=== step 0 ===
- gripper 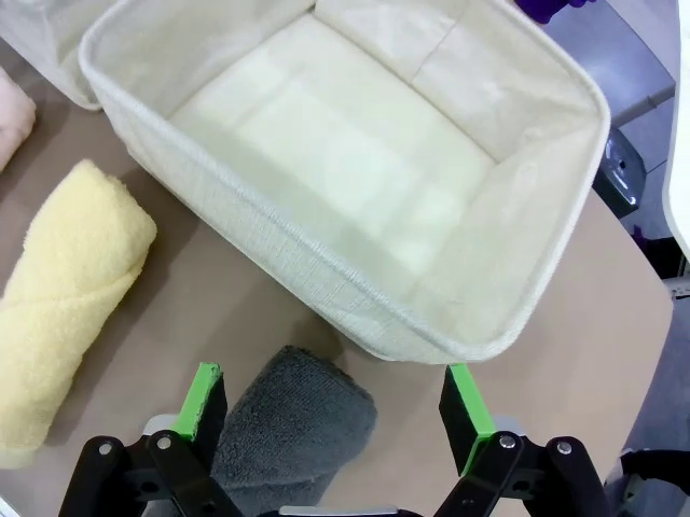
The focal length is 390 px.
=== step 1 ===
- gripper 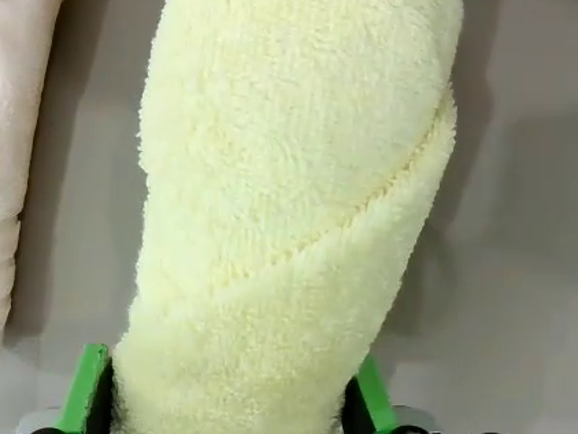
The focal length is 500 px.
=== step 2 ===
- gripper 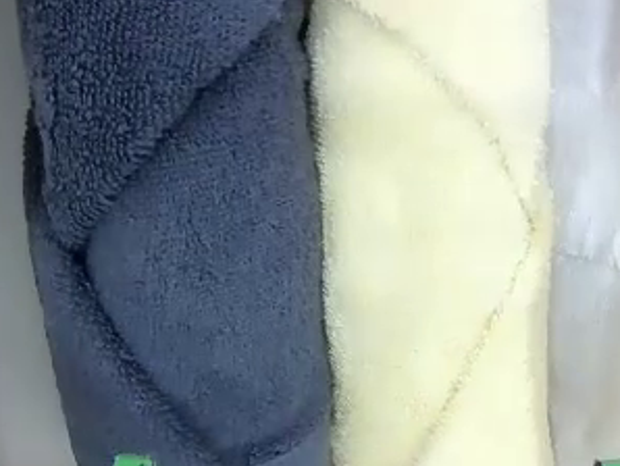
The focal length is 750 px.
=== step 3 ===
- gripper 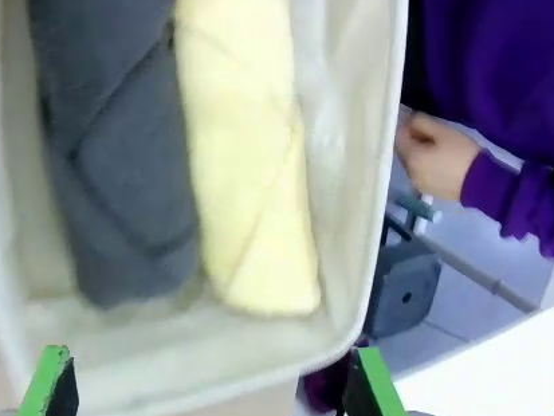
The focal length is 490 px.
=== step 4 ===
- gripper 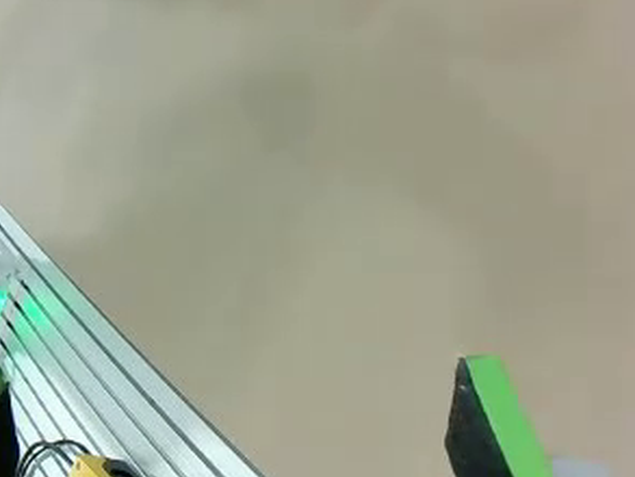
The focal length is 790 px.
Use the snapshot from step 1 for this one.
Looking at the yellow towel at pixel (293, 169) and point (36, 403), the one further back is point (36, 403).
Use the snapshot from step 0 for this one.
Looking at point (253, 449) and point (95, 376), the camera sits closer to point (253, 449).
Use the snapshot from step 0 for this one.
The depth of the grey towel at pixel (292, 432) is 19.6 centimeters.
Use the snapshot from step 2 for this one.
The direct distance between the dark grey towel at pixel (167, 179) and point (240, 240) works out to 2.4 centimeters.
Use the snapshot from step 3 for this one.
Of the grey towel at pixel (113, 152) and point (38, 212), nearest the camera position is the grey towel at pixel (113, 152).
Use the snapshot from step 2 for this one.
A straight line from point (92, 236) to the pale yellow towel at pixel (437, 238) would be 9.7 centimeters long.
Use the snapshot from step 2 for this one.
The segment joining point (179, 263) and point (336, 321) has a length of 6.3 centimeters.
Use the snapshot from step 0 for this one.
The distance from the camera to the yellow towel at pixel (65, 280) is 18.4 centimeters.
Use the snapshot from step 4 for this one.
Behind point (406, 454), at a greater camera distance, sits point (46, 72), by 37.7 centimeters.
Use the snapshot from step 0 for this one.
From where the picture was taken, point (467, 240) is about 27.9 centimeters away.
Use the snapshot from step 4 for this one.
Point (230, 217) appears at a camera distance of 46.9 centimeters.
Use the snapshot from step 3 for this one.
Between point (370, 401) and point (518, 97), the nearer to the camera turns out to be point (370, 401).
